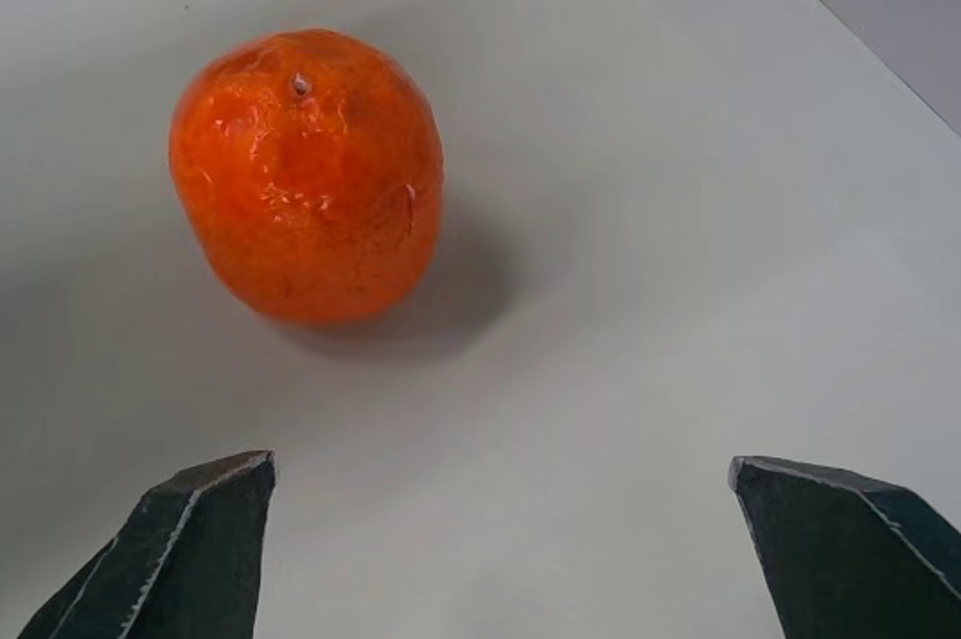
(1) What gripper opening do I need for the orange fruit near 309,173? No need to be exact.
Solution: 0.06 m
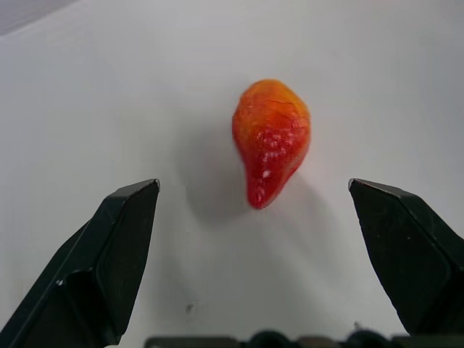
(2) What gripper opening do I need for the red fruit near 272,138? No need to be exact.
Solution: 0.04 m
